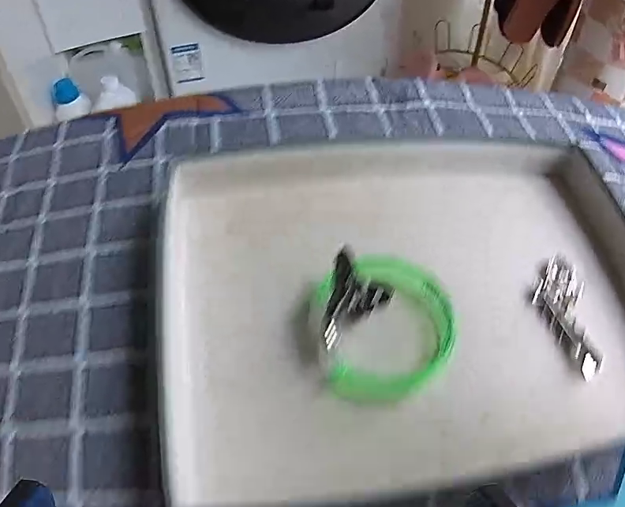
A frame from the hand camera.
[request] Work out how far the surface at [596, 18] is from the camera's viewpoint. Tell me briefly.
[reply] The distance between the lens and the surface at [596, 18] is 695 mm.
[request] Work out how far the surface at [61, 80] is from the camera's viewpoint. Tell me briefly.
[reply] The distance between the lens and the surface at [61, 80] is 996 mm.
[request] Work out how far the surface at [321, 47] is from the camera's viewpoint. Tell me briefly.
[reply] The distance between the lens and the surface at [321, 47] is 1164 mm.
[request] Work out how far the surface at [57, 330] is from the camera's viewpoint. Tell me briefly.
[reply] The distance between the lens and the surface at [57, 330] is 257 mm.
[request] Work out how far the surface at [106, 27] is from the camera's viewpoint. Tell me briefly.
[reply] The distance between the lens and the surface at [106, 27] is 1033 mm.
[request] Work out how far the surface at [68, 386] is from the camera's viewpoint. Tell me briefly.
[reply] The distance between the lens and the surface at [68, 386] is 235 mm.
